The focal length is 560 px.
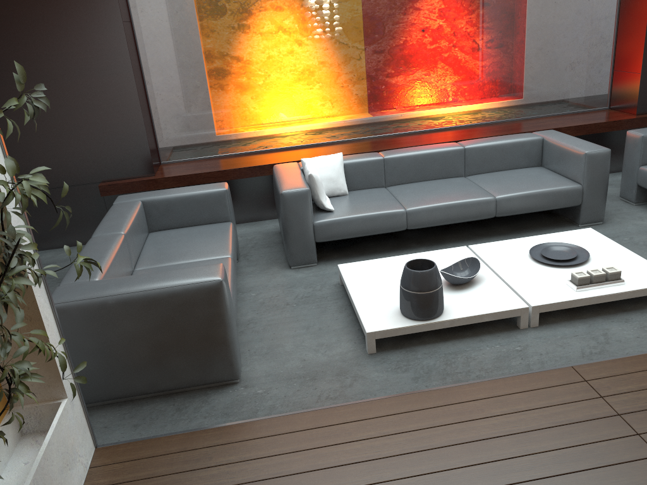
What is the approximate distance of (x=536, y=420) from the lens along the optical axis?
105 inches

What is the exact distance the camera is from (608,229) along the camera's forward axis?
4.69 meters

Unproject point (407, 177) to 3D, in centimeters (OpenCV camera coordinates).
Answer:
(77, -59, 510)

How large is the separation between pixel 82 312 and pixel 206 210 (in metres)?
1.83

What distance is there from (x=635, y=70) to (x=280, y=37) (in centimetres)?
368

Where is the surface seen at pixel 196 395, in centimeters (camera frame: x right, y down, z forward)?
(-70, 85, 310)

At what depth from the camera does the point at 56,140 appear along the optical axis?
5133mm

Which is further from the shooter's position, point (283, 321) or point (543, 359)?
point (283, 321)

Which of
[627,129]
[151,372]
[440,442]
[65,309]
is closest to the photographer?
[440,442]

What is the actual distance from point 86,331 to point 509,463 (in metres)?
2.14

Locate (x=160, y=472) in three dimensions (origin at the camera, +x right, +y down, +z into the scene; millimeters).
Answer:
(-750, 1055, 2574)

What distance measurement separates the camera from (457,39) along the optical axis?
19.0 ft

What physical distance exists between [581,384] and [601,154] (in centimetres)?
242

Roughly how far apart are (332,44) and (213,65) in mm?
1206

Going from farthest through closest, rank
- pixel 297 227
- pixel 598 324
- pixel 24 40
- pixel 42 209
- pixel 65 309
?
pixel 42 209 > pixel 24 40 > pixel 297 227 > pixel 598 324 > pixel 65 309

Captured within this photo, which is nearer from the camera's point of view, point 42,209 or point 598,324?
point 598,324

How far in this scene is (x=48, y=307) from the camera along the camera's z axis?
2.45 metres

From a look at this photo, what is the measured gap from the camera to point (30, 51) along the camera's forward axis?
484 centimetres

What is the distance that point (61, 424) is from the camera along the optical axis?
94.6 inches

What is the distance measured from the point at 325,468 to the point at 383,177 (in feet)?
10.1

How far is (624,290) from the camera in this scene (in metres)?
3.43

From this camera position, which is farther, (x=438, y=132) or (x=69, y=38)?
(x=438, y=132)

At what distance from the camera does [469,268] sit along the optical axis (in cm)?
380
